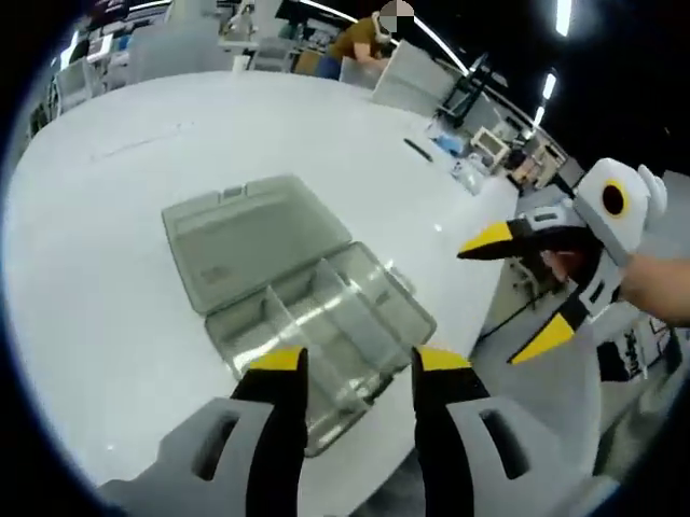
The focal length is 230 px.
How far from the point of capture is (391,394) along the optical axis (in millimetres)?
186

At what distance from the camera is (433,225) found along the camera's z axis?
1.317ft

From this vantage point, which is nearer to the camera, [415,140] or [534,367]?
[534,367]

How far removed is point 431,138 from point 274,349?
1013mm

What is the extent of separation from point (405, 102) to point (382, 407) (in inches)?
55.27

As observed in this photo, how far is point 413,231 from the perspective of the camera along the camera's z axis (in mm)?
362

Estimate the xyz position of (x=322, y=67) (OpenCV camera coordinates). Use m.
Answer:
(-0.203, -1.168, 1.096)

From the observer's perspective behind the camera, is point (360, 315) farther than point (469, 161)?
No

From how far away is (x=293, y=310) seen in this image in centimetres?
20.4

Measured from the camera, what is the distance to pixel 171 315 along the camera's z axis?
5.76 inches

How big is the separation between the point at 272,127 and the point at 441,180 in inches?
17.77

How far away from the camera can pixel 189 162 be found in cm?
25.7

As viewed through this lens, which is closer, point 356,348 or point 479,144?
point 356,348

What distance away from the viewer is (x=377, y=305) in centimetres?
23.4

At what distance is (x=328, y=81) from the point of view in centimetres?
100.5

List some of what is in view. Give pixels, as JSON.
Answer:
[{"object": "white tabletop", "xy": [130, 140]}]

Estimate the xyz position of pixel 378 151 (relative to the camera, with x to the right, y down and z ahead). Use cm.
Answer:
(5.9, -24.6, 52.4)

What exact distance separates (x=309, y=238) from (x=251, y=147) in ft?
0.753
